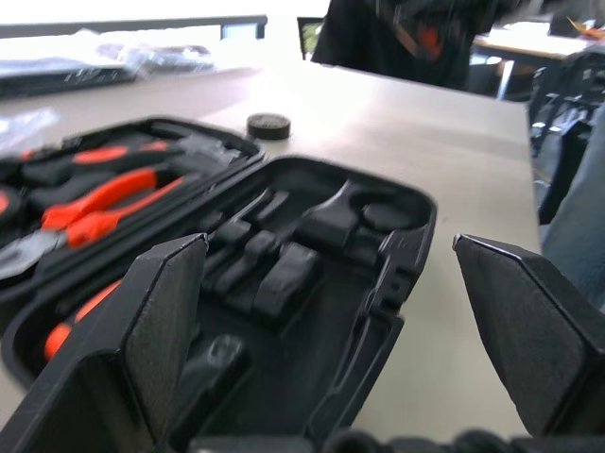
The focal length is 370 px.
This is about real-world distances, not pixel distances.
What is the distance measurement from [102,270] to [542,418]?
185mm

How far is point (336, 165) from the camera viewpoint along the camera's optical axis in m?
0.301

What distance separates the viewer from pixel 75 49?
1.911 ft

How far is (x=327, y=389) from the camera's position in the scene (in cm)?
15.6

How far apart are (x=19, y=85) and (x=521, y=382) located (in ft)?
1.949

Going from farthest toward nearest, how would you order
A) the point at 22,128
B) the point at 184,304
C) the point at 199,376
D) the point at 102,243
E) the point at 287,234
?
the point at 22,128
the point at 287,234
the point at 102,243
the point at 199,376
the point at 184,304

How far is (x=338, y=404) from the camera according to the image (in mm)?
134

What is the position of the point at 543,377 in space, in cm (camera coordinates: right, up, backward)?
(4.3, -2.7, -6.7)

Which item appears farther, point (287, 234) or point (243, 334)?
point (287, 234)

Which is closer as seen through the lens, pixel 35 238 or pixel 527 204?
pixel 35 238

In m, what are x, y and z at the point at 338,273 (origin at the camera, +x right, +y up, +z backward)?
(0.021, -0.027, -0.217)

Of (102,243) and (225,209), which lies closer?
(102,243)

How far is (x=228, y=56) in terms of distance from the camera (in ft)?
2.403

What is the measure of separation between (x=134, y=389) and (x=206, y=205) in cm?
18.7

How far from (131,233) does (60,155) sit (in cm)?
13.4

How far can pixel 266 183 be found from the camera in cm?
29.1

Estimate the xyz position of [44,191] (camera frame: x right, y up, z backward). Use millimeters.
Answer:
(-167, 24, -239)

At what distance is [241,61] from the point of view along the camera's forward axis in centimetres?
73.5

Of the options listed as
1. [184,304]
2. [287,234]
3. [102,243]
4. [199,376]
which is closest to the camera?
[184,304]

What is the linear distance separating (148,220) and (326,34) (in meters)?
0.923

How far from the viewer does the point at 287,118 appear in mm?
443

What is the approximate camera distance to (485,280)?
3.47 inches
